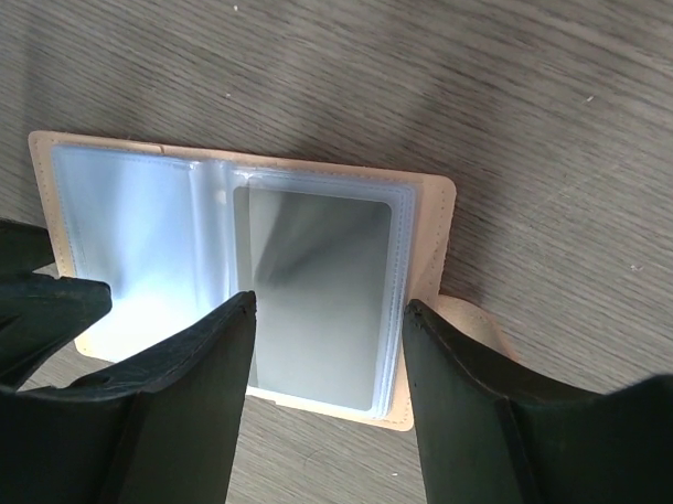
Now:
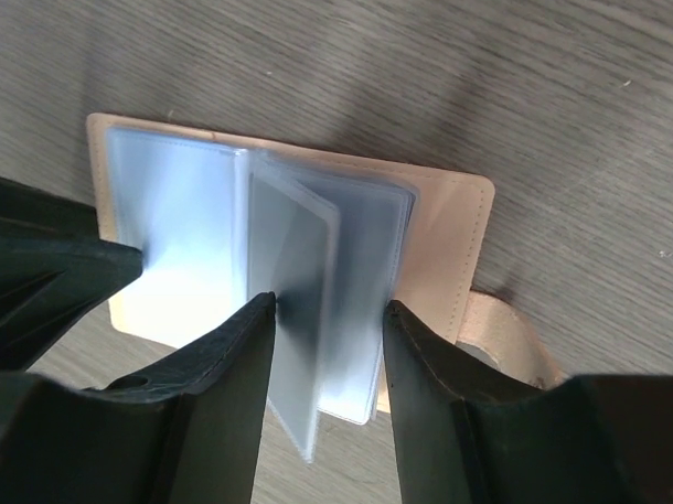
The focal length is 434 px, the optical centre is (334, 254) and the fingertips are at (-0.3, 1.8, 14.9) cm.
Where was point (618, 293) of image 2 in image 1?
[592, 308]
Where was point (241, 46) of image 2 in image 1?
[197, 68]
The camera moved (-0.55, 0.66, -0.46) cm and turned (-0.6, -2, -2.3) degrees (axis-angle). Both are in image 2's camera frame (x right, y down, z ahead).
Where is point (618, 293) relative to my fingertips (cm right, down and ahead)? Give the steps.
In image 1: (592, 308)
Lens distortion: small
Corrected for the turn = (592, 308) rotated by (0.6, 2, 2.3) degrees = (610, 315)
Shift in y = 315 - 293 = 22 px
Pixels from centre = 315 - 254 = 61 px
Depth = (focal length × move down - pixels from centre × move ahead) / shift = (434 × 0.66 - 61 × (-0.46)) / 22 = (286.44 - (-28.06)) / 22 = 314.5 / 22 = 14.3 cm
Right of the camera = (x - centre x) × depth / focal length = (618 - 334) × 14.3 / 434 = 9.4 cm
Down from the camera = (y - centre y) × depth / focal length = (293 - 254) × 14.3 / 434 = 1.3 cm
Offset = (right, down, depth) - fingertips = (9.4, 1.3, 14.3) - (-0.3, 1.8, 14.9) = (9.7, -0.5, -0.6) cm
Between the fingers? no
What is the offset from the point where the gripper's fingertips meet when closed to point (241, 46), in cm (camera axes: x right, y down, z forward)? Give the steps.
In image 1: (197, 68)
Lens distortion: small
Corrected for the turn = (197, 68) rotated by (0.6, 2, 2.3) degrees = (220, 59)
Shift in x = 220 - 241 = -21 px
Pixels from centre = 220 - 334 = -114 px
Depth = (focal length × move right - pixels from centre × move ahead) / shift = (434 × (-0.55) - (-114) × (-0.46)) / (-21) = (-238.7 - 52.44) / (-21) = -291.14 / (-21) = 13.9 cm
Right of the camera = (x - centre x) × depth / focal length = (241 - 334) × 13.9 / 434 = -3.0 cm
Down from the camera = (y - centre y) × depth / focal length = (46 - 254) × 13.9 / 434 = -6.7 cm
Offset = (right, down, depth) - fingertips = (-3.0, -6.7, 13.9) - (-0.3, 1.8, 14.9) = (-2.7, -8.5, -1.0) cm
Between the fingers? no
